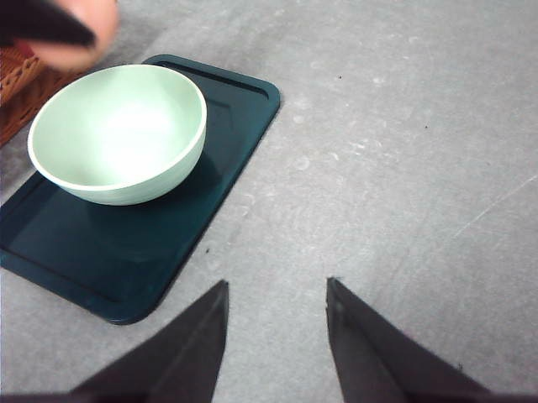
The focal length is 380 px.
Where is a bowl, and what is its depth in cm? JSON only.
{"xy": [118, 138], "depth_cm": 34.2}
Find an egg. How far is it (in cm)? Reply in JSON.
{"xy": [97, 14], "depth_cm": 21.2}
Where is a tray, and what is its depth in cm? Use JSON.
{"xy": [111, 259], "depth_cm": 29.1}
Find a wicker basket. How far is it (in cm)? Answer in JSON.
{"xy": [29, 83], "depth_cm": 35.0}
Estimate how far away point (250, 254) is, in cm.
29.7
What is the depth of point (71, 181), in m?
0.29
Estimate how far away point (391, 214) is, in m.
0.32
